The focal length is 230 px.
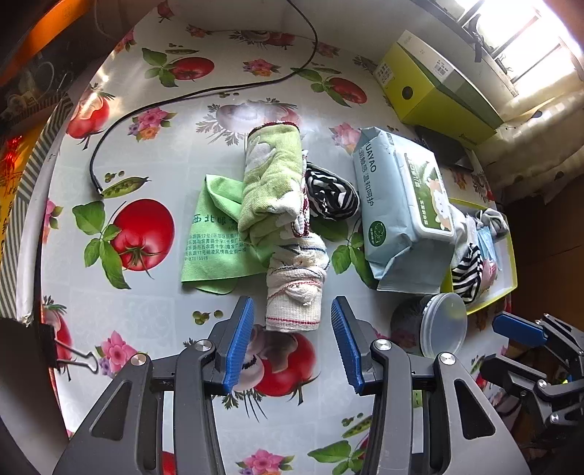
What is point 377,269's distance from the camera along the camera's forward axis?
0.667 ft

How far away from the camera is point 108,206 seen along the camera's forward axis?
166 mm

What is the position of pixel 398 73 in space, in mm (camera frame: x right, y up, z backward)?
(190, 302, -273)

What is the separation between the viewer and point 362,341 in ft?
0.265

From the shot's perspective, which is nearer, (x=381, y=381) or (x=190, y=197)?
(x=381, y=381)

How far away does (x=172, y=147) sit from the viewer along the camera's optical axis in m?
0.196

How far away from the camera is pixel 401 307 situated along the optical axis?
0.700 feet

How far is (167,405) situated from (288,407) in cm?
11.3

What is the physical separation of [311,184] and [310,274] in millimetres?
84

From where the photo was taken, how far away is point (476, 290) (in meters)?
0.206

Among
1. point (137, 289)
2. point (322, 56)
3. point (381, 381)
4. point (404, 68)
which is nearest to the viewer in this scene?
point (381, 381)

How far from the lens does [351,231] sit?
0.227 metres

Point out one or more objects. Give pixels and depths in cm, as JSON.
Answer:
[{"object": "fruit-patterned tablecloth", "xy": [146, 146], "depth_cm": 18.8}, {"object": "rolled white cloth", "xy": [296, 289], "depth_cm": 15.3}, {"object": "flat green cleaning cloth", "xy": [215, 234], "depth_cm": 18.2}, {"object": "balled black-and-white striped sock", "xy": [330, 197], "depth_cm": 20.6}]

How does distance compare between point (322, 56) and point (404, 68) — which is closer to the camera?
point (404, 68)

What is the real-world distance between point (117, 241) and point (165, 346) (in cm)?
10.5

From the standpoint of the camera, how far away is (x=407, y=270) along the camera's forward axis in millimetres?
190

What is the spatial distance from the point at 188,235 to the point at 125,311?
9.2 centimetres

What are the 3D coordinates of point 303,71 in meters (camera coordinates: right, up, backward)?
(0.020, 0.277, -0.279)
